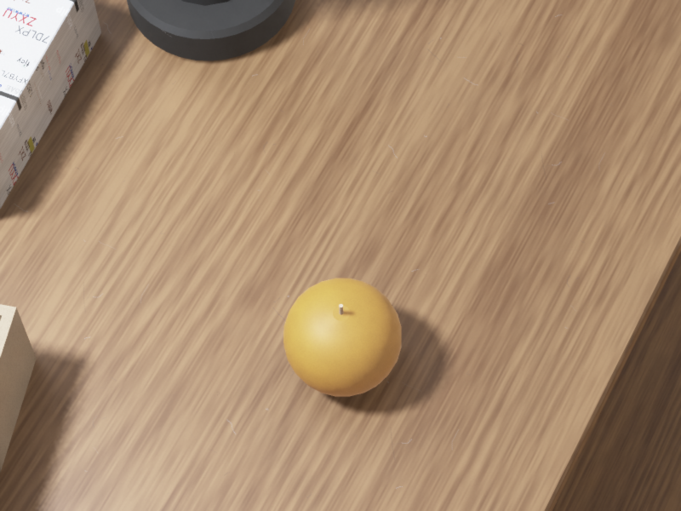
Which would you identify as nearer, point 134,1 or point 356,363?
point 356,363

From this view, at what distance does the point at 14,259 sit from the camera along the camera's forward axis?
4.193 feet

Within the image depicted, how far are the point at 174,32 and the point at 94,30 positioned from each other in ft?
0.21

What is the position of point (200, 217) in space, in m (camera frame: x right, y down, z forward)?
(-0.094, -0.025, 1.290)

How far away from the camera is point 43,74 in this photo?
128.6cm

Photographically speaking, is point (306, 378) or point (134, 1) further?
point (134, 1)

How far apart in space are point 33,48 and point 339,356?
0.996 feet

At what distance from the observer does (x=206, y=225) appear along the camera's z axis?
1287 millimetres

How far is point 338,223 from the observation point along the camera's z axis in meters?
1.28

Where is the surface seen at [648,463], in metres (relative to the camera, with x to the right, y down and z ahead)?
(0.336, 0.227, 2.092)

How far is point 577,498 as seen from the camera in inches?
81.72

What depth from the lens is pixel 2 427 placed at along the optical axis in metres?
1.19

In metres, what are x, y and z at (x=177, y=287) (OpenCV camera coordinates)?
(-0.108, 0.021, 1.266)

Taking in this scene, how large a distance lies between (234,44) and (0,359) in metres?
0.30

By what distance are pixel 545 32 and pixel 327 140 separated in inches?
6.95

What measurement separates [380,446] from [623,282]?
0.20 metres

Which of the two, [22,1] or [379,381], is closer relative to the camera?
[379,381]

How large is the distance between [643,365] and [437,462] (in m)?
0.98

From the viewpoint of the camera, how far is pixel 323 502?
46.99 inches

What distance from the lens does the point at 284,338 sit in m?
1.20

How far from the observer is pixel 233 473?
1.20 metres
